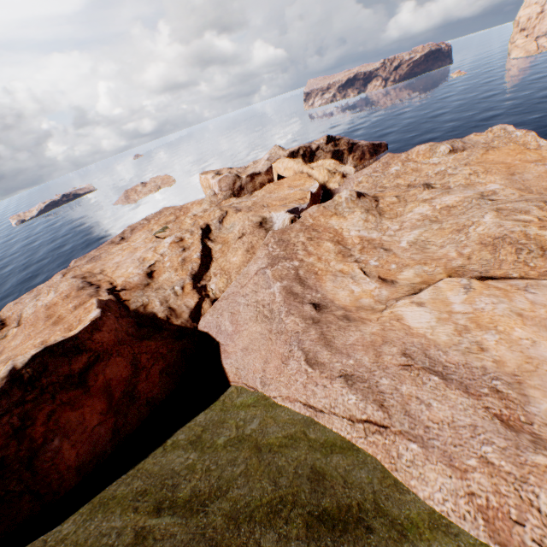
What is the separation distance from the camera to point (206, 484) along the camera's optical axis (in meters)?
12.1

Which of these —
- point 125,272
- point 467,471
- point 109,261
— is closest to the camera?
point 467,471

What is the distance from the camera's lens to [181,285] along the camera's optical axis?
32.2 meters

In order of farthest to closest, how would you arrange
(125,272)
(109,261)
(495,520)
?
(109,261), (125,272), (495,520)

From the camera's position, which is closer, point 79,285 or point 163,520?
point 163,520

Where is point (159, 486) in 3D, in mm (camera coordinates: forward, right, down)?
(12203, -5091, 9515)

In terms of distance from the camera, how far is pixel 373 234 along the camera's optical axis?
2912cm

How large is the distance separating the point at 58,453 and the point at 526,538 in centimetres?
1960

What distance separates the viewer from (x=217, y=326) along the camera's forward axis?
1031 inches

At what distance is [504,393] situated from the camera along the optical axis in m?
12.5

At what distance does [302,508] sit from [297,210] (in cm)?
3401

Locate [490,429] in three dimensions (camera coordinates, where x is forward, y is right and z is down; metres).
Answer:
(11.37, 9.00, 6.48)

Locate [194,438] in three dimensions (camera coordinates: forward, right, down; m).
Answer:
(15.51, -4.48, 9.38)

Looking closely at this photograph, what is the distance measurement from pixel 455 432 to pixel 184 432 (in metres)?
14.2

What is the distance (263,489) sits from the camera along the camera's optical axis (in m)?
11.5

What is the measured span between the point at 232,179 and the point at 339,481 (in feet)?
208

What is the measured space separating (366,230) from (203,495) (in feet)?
87.6

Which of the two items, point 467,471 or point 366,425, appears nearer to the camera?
point 467,471

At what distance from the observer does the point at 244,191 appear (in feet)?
217

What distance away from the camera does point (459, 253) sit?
71.5ft

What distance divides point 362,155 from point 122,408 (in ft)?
263

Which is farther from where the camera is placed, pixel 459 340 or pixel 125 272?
pixel 125 272

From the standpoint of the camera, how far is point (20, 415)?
13586mm
